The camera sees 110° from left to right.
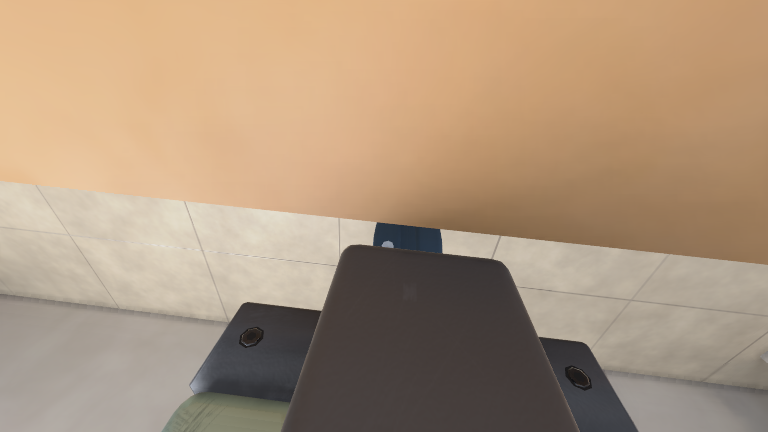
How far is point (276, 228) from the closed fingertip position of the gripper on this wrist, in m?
1.005

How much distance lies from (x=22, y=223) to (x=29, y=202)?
162 mm

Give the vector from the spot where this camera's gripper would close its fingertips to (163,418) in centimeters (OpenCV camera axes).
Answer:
(-87.5, 80.8, 89.1)

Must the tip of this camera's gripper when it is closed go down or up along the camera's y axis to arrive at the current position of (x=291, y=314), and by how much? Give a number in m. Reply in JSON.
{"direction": "down", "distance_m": 0.040}

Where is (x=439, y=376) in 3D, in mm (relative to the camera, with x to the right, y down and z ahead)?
(6, 19, 31)

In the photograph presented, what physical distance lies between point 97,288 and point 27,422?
0.554 metres

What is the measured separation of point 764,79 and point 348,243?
1.068 meters

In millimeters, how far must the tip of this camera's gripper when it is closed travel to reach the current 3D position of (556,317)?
1349

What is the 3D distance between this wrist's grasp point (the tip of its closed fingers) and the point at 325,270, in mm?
1064

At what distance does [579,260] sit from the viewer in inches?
40.19

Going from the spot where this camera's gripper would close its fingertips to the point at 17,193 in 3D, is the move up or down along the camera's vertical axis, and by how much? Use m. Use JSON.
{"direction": "up", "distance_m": 0.073}

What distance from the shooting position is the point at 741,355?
121.5 centimetres

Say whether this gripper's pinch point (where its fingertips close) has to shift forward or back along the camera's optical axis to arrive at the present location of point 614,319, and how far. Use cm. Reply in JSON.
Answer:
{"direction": "forward", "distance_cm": 100.0}

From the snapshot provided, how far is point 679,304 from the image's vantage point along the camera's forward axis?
1.091 metres

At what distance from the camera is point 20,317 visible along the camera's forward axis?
1.368m

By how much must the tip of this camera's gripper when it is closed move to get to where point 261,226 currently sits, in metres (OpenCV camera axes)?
(-0.498, 0.059, 0.903)

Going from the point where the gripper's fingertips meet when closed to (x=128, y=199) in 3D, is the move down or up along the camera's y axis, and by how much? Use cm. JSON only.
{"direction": "up", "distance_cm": 4.7}

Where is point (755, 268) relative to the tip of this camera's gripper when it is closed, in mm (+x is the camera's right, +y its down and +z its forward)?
(1317, 206, 804)

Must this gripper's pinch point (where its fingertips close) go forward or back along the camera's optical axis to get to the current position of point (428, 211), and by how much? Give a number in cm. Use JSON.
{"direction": "back", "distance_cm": 12.1}

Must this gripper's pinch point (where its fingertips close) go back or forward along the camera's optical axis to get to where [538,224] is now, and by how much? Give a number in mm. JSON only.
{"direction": "back", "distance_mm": 122}
